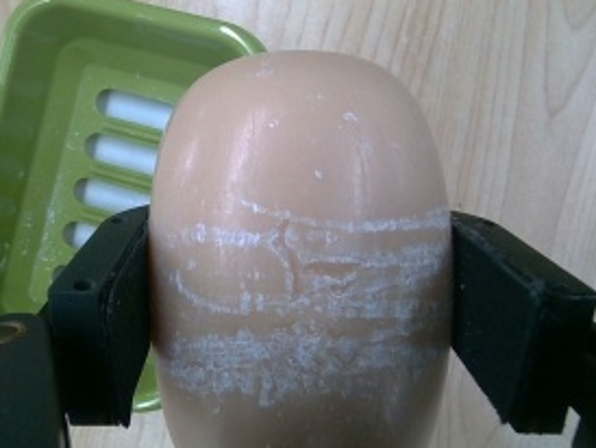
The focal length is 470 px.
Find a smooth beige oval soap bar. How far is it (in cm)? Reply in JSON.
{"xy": [301, 255], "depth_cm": 6.7}
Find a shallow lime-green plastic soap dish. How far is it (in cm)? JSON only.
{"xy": [105, 55], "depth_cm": 16.5}
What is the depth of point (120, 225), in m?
0.085
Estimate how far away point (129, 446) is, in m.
0.196
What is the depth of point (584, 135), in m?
0.166
